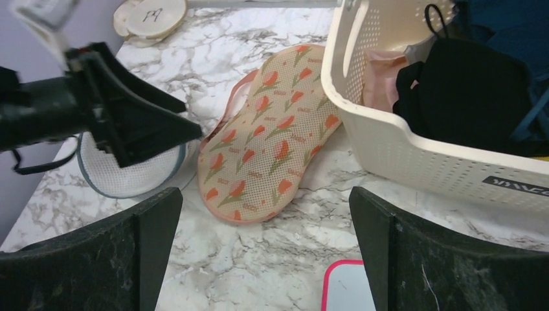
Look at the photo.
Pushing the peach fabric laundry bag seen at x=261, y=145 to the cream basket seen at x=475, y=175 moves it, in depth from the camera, closer
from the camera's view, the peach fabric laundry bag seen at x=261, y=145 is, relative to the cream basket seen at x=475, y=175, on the left.
